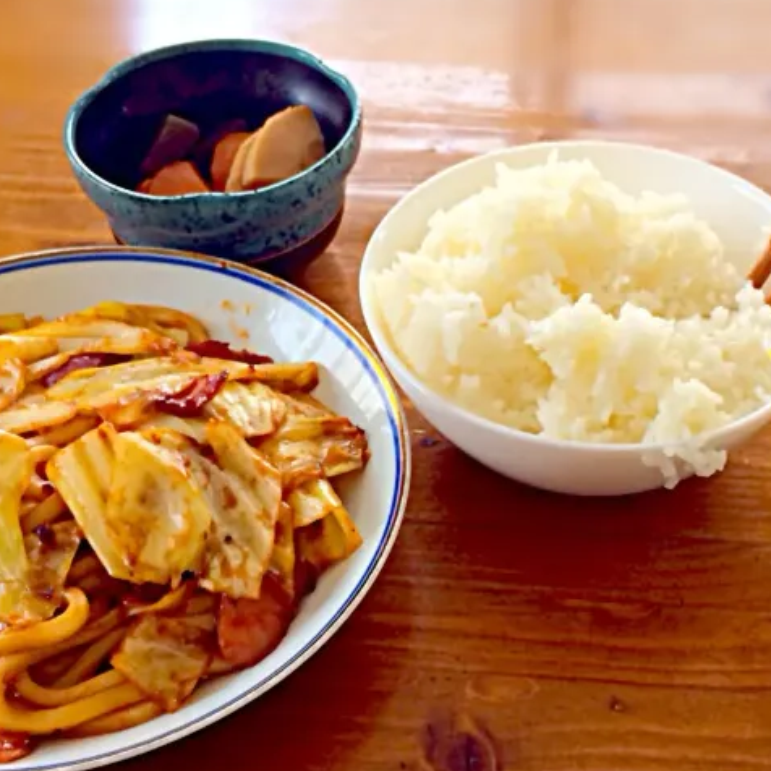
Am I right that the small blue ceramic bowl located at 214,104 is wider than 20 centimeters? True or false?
false

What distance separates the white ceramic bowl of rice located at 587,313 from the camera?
53.7 centimeters

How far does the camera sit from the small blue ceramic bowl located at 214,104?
66.7 centimeters

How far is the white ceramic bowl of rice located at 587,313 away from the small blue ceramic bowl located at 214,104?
21.2 centimeters

